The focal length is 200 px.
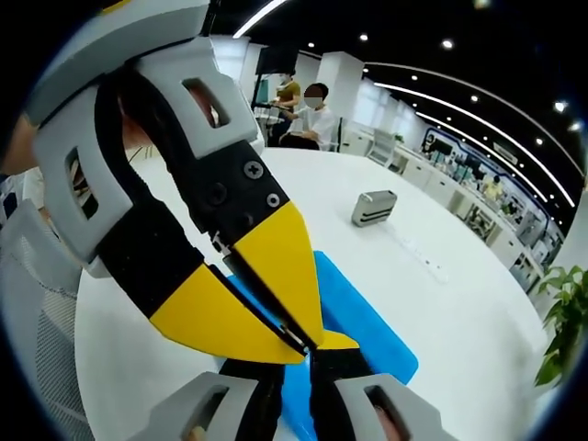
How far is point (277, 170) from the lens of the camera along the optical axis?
0.54 meters

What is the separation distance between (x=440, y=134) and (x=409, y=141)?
1142mm

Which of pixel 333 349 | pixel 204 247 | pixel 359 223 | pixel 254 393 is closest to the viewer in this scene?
pixel 254 393

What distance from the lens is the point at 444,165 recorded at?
11.358ft

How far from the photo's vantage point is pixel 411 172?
2.13 metres

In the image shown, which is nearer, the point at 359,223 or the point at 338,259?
the point at 338,259

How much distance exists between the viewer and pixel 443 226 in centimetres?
52.6

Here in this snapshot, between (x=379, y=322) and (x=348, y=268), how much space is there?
0.423ft

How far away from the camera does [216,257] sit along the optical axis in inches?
9.84

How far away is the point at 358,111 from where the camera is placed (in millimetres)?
3865

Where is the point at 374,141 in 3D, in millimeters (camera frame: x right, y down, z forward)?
(1124, -1334, 2419)

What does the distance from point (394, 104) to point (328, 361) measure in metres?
5.99

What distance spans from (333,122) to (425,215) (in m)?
1.71

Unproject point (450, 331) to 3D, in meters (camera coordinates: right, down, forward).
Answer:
(0.253, 0.160, 0.213)

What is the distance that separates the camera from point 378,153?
2.40 metres

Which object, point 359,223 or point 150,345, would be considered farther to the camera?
point 359,223

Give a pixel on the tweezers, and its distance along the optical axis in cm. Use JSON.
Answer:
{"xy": [262, 294], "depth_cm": 6.0}

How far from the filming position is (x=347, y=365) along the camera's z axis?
64 millimetres
